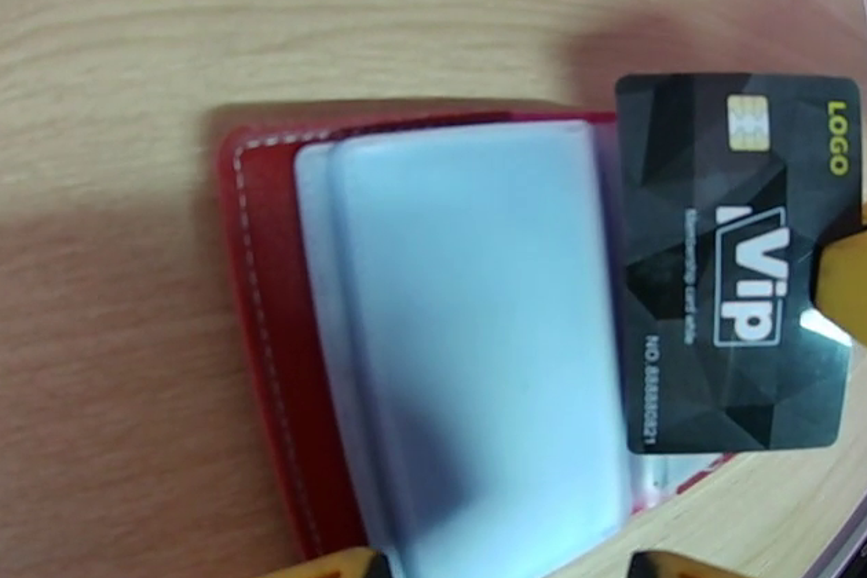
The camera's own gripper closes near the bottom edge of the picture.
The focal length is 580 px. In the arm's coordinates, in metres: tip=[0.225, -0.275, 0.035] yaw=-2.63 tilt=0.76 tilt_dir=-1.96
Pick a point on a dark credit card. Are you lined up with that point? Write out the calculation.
Dark credit card: at (741, 167)
Going straight down, the gripper lands at: (463, 543)
Error right in the picture ≈ 0.049 m
Error up in the picture ≈ 0.073 m
Picture right, in the arm's axes = (cos(yaw), sin(yaw)) = (cos(-2.63), sin(-2.63)) = (-0.872, -0.490)
Picture up, in the arm's axes = (-sin(yaw), cos(yaw)) = (0.490, -0.872)
Move = error right * picture right + error up * picture up = 0.049 * (-0.872, -0.490) + 0.073 * (0.490, -0.872) = (-0.007, -0.088) m
New position = tip + move = (0.225, -0.275) + (-0.007, -0.088) = (0.218, -0.363) m
Distance to move = sqrt((-0.007)^2 + (-0.088)^2) = 0.088 m
Lined up (within 0.02 m)? 0.088 >= 0.02, so no
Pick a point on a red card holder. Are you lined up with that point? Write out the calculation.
Red card holder: at (259, 196)
Going straight down, the gripper lands at: (463, 543)
Error right in the picture ≈ -0.035 m
Error up in the picture ≈ 0.063 m
Picture right, in the arm's axes = (cos(yaw), sin(yaw)) = (cos(-2.63), sin(-2.63)) = (-0.872, -0.490)
Picture up, in the arm's axes = (-sin(yaw), cos(yaw)) = (0.490, -0.872)
Move = error right * picture right + error up * picture up = -0.035 * (-0.872, -0.490) + 0.063 * (0.490, -0.872) = (0.061, -0.038) m
New position = tip + move = (0.225, -0.275) + (0.061, -0.038) = (0.286, -0.313) m
Distance to move = sqrt(0.061^2 + (-0.038)^2) = 0.072 m
Lined up (within 0.02 m)? 0.072 >= 0.02, so no
